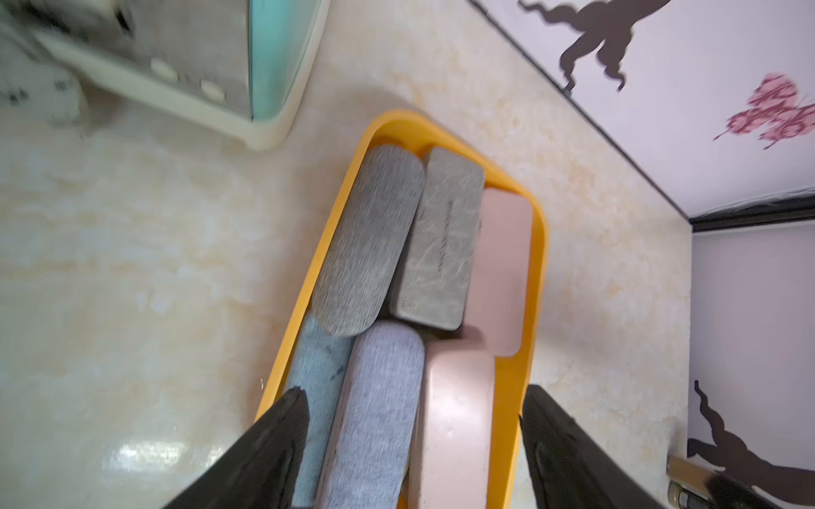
With the gripper opened to 34 millimetres, will the grey woven oval case at [366, 246] fit between the fingers? Yes or no?
Answer: No.
Length of the grey woven oval case at [366, 246]? Answer in mm. No need to be exact. Leave out the unit.
Answer: 157
